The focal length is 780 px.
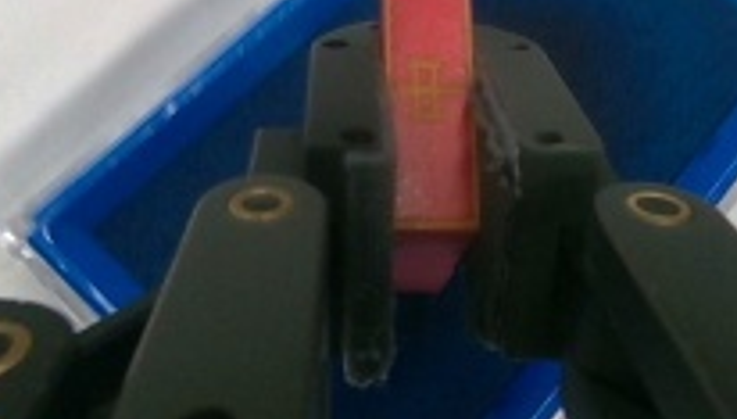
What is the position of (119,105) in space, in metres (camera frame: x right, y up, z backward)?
(-0.048, 0.020, -0.149)

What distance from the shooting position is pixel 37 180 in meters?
0.14

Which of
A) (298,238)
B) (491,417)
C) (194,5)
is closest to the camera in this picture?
(298,238)

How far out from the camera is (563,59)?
14.4cm

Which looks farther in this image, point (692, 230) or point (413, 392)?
point (413, 392)

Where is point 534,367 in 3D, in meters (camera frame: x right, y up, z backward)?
(0.027, -0.025, -0.126)

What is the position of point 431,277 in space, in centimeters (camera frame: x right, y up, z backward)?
(0.9, -1.0, -11.5)

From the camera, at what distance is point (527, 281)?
89 mm

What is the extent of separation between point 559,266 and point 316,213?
2.9 cm

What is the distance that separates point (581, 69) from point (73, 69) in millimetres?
98

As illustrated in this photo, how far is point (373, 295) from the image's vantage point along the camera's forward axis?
0.09 m

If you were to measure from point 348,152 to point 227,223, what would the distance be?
0.02m

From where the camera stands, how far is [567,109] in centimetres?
9.2

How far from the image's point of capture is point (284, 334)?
6.2 centimetres

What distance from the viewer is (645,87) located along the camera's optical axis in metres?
0.14

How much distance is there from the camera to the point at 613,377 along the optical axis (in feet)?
0.27

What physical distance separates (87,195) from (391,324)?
61 millimetres

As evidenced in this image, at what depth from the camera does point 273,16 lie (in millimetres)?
137

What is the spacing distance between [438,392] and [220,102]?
6.1cm

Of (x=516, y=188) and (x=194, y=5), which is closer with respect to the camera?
(x=516, y=188)

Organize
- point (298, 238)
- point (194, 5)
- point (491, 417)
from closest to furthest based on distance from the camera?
point (298, 238) < point (491, 417) < point (194, 5)

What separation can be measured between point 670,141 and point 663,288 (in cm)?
8.0
